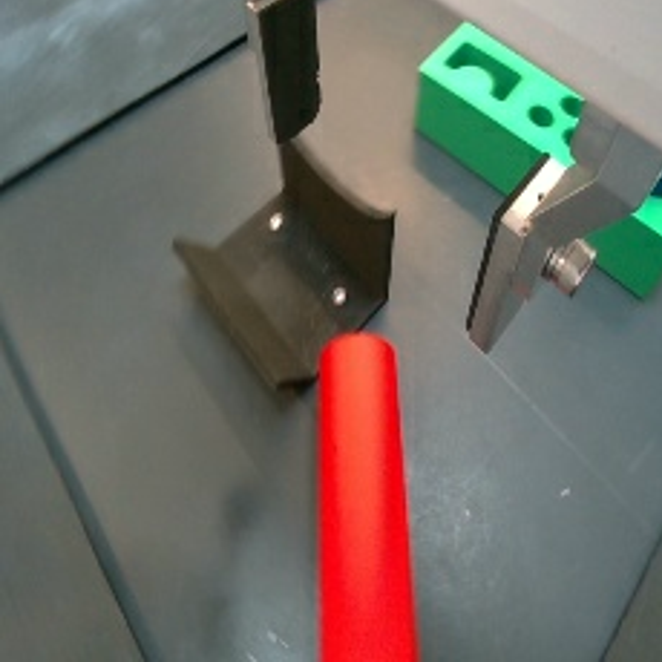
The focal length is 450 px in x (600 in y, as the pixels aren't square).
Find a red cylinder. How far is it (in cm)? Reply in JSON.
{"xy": [364, 508], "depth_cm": 23.3}
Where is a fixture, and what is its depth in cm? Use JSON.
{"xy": [295, 266], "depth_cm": 35.0}
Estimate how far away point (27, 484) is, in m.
0.260
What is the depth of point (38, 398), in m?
0.307
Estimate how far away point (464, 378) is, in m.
0.319
